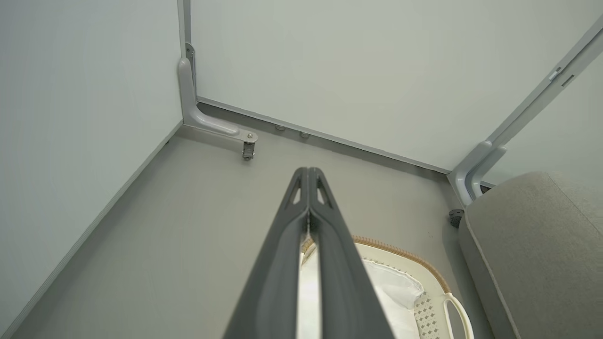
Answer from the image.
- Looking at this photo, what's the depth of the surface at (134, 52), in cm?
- About 37.1cm.
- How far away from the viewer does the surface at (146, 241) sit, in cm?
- About 46.5cm.
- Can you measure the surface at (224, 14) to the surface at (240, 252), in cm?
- About 56.4cm.
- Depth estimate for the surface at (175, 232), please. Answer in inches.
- About 19.5in.
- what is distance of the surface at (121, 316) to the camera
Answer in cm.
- About 37.3cm.
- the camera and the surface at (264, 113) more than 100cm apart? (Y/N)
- N.
